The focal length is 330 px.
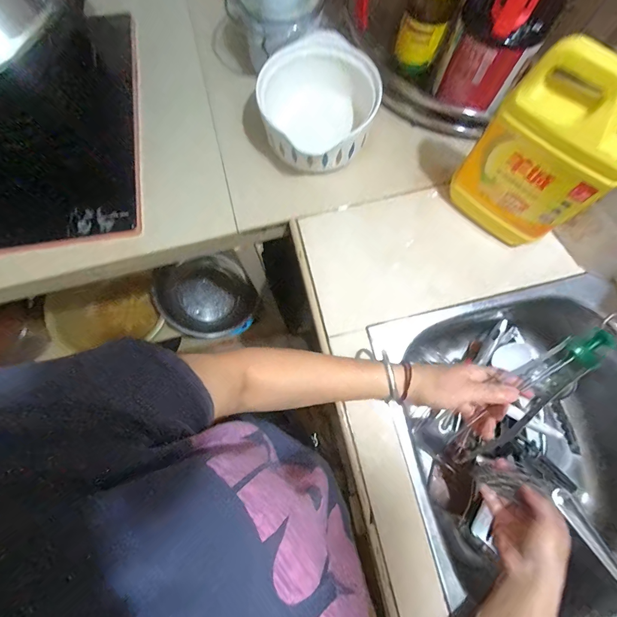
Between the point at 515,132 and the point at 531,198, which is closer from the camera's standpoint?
the point at 515,132

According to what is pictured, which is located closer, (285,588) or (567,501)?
(285,588)

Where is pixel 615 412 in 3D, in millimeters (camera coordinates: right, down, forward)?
(492, 166, 522)

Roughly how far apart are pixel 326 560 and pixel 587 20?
1.961 ft

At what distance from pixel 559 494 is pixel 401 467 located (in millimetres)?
208

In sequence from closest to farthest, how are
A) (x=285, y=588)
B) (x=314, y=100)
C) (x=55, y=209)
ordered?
(x=285, y=588)
(x=314, y=100)
(x=55, y=209)

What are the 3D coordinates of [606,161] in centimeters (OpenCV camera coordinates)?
(28.7, -14.1, 31.4)

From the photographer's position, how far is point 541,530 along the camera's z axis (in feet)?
1.22

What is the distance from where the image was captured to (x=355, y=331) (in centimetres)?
46.4

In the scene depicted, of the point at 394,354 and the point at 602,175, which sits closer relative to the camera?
the point at 602,175

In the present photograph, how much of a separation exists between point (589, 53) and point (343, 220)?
30.6 centimetres

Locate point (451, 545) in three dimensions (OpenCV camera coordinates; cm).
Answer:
(22.5, 37.4, 51.3)

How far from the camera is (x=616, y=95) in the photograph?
28.8 cm

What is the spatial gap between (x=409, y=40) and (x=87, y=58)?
1.446 feet

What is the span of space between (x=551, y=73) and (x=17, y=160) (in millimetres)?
699

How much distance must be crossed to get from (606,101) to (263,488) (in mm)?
433

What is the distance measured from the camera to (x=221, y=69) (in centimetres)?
60.0

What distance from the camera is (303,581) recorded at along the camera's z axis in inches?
7.84

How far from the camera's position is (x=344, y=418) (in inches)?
17.34

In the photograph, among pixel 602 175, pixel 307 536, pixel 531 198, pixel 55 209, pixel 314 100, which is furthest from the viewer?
pixel 55 209

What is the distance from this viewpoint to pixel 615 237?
425mm

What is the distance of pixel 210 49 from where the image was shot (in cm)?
57.7

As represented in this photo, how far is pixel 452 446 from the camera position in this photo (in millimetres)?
531
